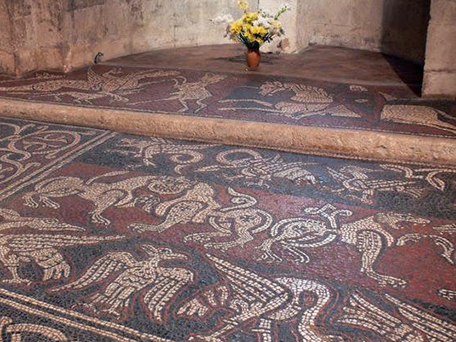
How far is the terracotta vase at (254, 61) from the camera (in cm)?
619.9
